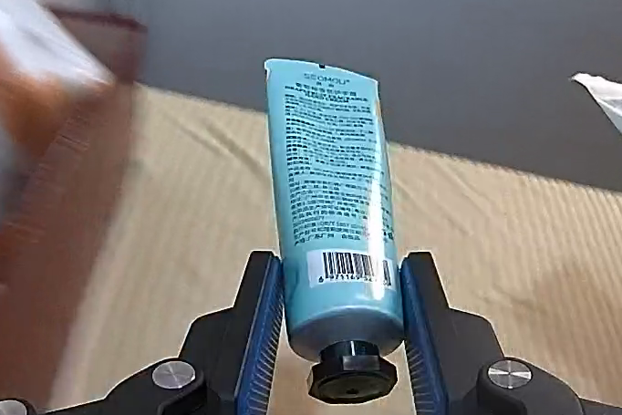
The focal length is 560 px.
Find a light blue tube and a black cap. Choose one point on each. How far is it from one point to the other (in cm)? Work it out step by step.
Light blue tube: pixel (330, 192), depth ≈ 13.1 cm
Black cap: pixel (353, 370), depth ≈ 10.6 cm
Difference in the image plane ≈ 3.5 cm
Depth difference = 13.1 - 10.6 = 2.5 cm
Distance = sqrt(difference in the image plane^2 + depth difference^2) = sqrt(3.5^2 + 2.5^2) = 4.3 cm
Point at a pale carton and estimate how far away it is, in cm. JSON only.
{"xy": [15, 101], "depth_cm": 19.3}
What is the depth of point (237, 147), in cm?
37.4
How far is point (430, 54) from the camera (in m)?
0.75
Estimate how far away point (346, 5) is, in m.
0.71
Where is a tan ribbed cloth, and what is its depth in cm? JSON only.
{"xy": [535, 293], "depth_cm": 33.1}
